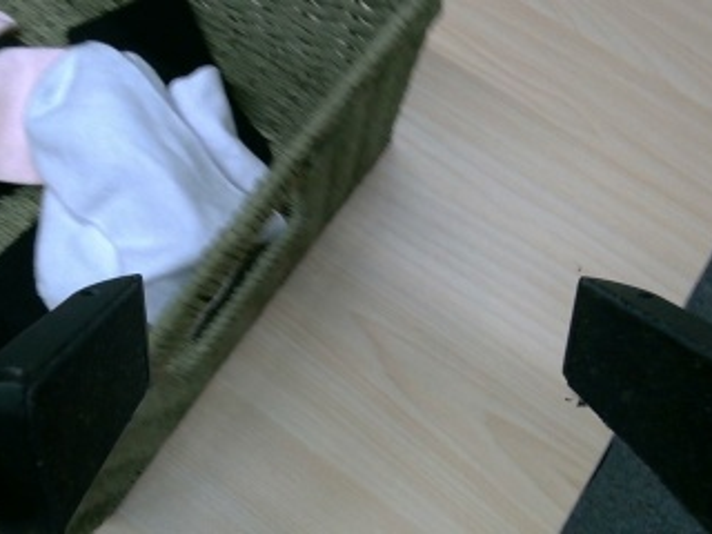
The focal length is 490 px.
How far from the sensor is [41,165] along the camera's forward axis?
223mm

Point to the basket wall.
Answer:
(312, 181)

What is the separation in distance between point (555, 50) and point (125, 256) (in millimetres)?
272

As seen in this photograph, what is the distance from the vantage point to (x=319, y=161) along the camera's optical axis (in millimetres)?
171

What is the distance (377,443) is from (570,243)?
0.152 metres

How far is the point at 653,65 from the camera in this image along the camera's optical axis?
303mm

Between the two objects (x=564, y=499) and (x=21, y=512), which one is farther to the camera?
(x=564, y=499)

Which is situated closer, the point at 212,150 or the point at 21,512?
the point at 21,512

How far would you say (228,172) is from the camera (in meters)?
0.241

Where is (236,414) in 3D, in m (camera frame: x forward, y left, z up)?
(0.247, 0.062, -0.077)

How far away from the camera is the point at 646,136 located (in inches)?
11.54

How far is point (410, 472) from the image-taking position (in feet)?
0.811

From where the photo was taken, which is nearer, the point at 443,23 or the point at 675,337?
the point at 675,337

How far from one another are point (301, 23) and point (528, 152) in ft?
0.477

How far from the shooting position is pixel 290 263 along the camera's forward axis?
0.241 meters

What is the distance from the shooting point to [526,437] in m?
0.254

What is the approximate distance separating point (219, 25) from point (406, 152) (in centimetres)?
13.4

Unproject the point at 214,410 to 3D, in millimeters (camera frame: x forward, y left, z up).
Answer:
(246, 74, -75)
